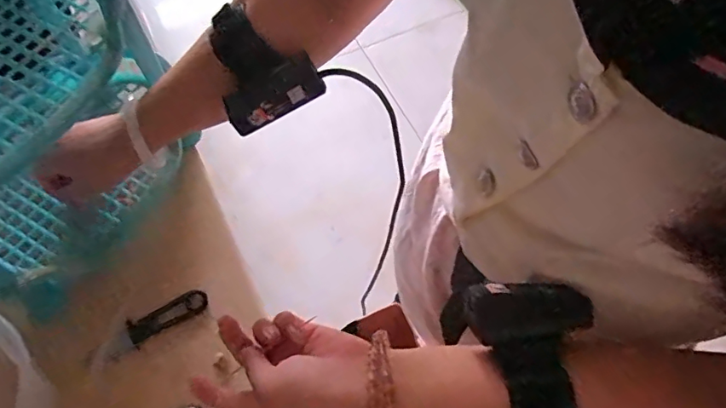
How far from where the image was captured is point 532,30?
233 mm

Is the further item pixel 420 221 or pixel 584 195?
pixel 420 221

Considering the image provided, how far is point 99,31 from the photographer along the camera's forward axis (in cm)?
42.8

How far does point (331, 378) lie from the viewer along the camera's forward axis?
33.3cm

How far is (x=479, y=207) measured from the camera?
35.8 cm

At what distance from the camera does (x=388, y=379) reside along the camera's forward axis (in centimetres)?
32.0

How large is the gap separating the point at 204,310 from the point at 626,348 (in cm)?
34.8

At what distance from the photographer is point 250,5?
0.389 metres

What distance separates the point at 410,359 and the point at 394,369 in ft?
0.045

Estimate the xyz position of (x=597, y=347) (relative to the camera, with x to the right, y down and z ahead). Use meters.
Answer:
(0.141, 0.086, 0.313)

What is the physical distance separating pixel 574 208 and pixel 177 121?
323 millimetres

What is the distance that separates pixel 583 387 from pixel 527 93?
179 millimetres

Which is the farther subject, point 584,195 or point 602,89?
point 584,195

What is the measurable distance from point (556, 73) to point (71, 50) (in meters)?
0.382

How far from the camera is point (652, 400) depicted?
0.951 ft

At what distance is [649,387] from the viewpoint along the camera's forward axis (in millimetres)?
292

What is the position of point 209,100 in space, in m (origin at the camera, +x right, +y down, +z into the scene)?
(-0.133, -0.089, 0.436)

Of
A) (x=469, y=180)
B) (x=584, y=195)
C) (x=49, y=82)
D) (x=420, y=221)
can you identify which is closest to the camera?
(x=584, y=195)

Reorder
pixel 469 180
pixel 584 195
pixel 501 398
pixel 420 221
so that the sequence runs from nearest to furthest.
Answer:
pixel 584 195 < pixel 501 398 < pixel 469 180 < pixel 420 221

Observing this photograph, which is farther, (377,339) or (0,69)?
(0,69)

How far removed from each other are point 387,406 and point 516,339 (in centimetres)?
9.2

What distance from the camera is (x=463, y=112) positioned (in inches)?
13.58

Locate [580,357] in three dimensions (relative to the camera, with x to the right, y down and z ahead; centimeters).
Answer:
(13.2, 9.3, 31.4)
